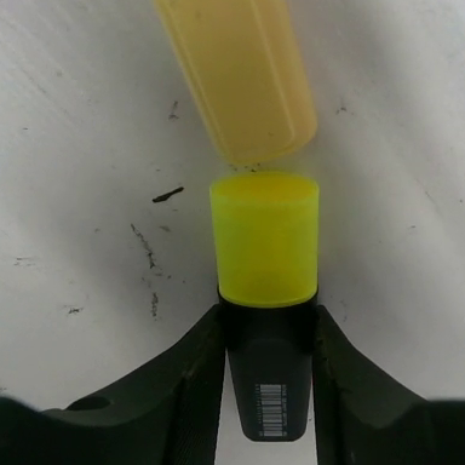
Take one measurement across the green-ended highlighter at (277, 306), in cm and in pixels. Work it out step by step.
Physical size ≈ 2.5 cm
Endpoints: (222, 306), (315, 306)
Apparent size = 315 − 222 = 93 px
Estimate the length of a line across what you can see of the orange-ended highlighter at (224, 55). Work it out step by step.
Physical size ≈ 2.2 cm
Endpoints: (183, 68), (294, 36)
Apparent size = √((294 − 183)² + (68 − 36)²) = 116 px
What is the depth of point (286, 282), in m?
0.118
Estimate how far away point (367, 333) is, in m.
0.150
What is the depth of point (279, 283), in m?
0.117
